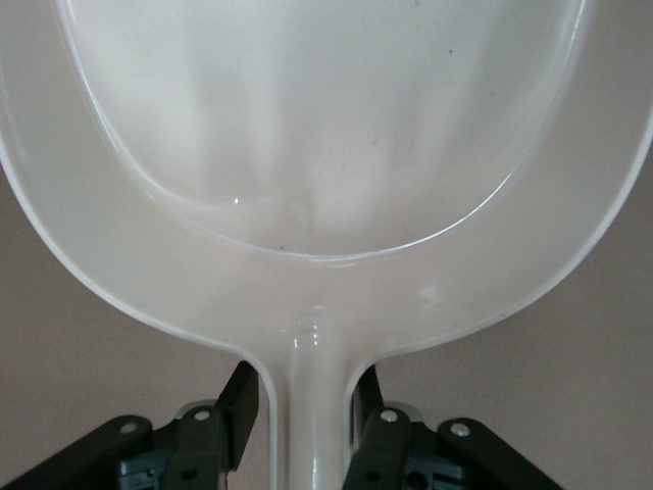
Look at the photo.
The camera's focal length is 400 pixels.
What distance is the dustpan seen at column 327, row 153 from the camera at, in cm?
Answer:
17.3 cm
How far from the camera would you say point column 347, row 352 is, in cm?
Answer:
14.3 cm
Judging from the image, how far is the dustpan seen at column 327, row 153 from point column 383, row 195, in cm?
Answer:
3.1 cm
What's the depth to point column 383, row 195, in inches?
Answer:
6.9 in
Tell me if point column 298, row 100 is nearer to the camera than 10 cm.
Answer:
no
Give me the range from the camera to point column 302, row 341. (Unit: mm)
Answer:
146 mm
